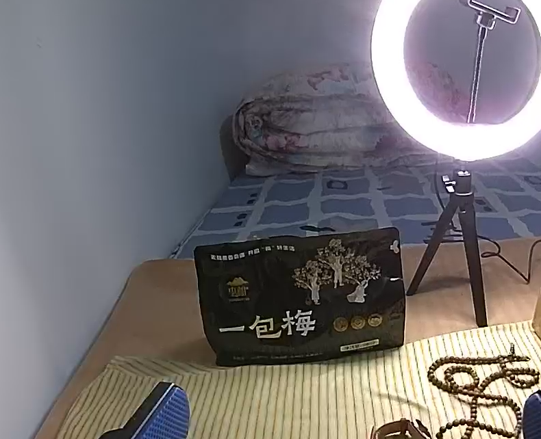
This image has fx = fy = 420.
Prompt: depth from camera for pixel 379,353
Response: 47.1cm.

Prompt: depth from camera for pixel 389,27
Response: 40.0cm.

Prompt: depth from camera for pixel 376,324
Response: 45.7cm.

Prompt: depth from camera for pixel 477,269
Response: 49.7cm.

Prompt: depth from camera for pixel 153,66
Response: 84.9cm.

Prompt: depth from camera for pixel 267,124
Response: 127.4cm.

